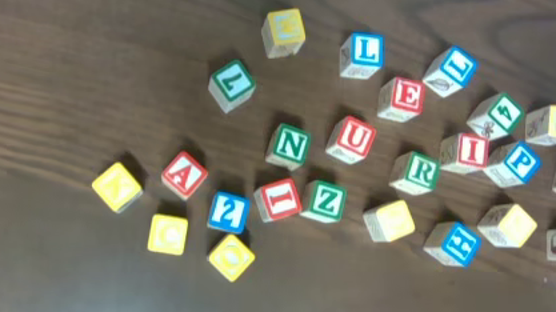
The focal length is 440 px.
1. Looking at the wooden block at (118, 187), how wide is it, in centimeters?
3.1 centimeters
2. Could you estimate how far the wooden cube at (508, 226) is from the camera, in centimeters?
39.9 centimeters
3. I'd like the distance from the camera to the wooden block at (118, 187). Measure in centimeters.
35.9 centimeters
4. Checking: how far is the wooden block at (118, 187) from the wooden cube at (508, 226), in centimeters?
35.6 centimeters
